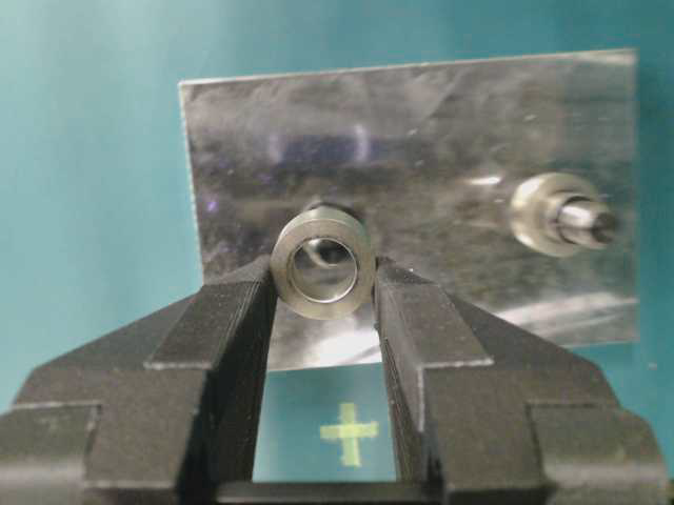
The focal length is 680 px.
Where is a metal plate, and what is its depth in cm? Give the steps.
Position in the image: (424, 147)
Edges: (198, 226), (634, 194)
Size in the image = √((634 − 198)² + (226 − 194)²) = 437 px
Physical size ≈ 14.7 cm
Distance = focal length × physical size ÷ size in the image = 680 × 14.7 ÷ 437 = 22.9 cm
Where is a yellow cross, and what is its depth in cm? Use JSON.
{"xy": [348, 431], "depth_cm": 26.7}
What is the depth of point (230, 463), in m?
0.115
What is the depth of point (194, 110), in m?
0.220
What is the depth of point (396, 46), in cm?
24.4
